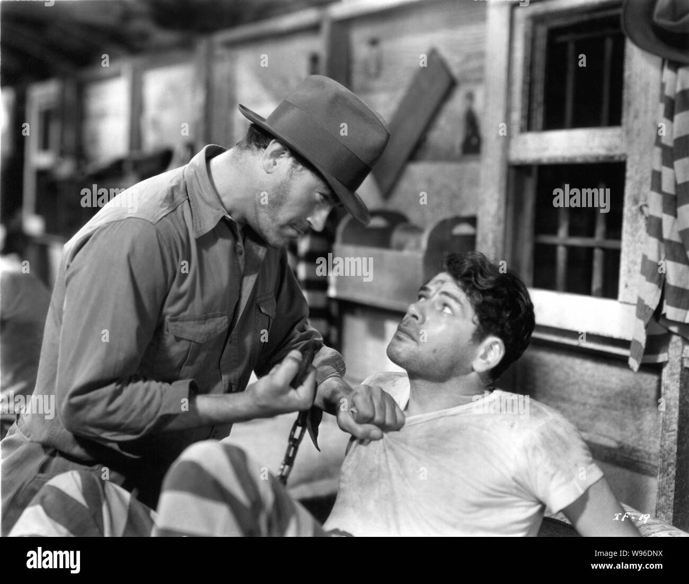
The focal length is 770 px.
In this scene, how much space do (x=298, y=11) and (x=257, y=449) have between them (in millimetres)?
2877

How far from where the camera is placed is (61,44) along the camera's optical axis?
801cm

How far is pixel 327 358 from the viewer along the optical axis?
2537 millimetres

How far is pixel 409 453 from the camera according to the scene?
2.20 meters

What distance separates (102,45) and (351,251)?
15.6ft

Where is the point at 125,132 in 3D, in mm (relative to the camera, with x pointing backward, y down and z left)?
(-7562, -1559, 2137)

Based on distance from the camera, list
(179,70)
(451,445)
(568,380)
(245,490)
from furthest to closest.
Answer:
1. (179,70)
2. (568,380)
3. (451,445)
4. (245,490)

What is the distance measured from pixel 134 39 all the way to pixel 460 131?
13.6 feet

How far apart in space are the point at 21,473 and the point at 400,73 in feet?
10.5

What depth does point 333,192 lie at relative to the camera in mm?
2191

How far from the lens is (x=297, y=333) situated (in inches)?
103

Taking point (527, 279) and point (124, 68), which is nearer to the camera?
point (527, 279)

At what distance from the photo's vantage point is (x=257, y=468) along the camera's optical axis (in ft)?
6.08

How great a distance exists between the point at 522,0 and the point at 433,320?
1738 millimetres

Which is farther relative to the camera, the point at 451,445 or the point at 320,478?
the point at 320,478

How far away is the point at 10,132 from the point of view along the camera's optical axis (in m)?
9.84

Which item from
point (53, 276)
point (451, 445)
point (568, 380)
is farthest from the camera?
point (53, 276)

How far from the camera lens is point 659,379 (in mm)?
2971

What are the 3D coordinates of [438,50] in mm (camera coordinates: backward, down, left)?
(-4250, -1327, -517)

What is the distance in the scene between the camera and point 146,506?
212 centimetres

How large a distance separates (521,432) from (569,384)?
4.49ft

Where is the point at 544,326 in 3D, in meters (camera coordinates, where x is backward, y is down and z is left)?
(-3.33, 0.15, -0.86)

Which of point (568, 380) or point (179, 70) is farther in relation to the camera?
point (179, 70)
